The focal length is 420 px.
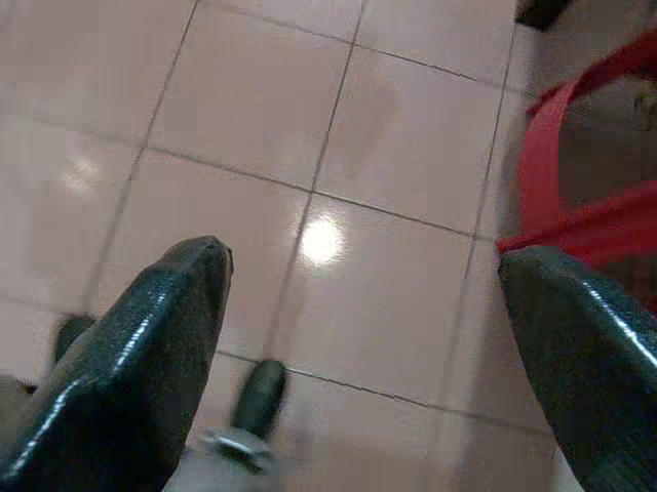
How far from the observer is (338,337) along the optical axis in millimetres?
684

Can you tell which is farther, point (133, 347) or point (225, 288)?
point (225, 288)

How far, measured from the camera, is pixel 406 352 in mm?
690

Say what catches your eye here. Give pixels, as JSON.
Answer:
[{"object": "red stool", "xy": [540, 169]}]

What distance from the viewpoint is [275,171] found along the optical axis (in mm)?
722

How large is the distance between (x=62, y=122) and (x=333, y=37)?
497 mm

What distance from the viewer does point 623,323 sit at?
0.206 ft

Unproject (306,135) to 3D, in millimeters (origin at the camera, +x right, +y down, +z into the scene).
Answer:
(-41, -185, 737)

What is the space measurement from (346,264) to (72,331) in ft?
1.464

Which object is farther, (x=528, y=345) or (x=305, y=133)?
(x=305, y=133)

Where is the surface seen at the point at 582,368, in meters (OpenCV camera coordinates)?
(0.043, 0.022, 0.070)

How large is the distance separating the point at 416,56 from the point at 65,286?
0.731 m

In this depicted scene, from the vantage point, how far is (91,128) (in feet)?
2.309

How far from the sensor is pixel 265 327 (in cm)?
67.7

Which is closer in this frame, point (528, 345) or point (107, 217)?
point (528, 345)

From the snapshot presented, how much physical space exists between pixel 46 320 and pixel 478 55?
89.0cm

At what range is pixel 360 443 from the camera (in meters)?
0.662

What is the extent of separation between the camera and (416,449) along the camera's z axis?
0.667 m
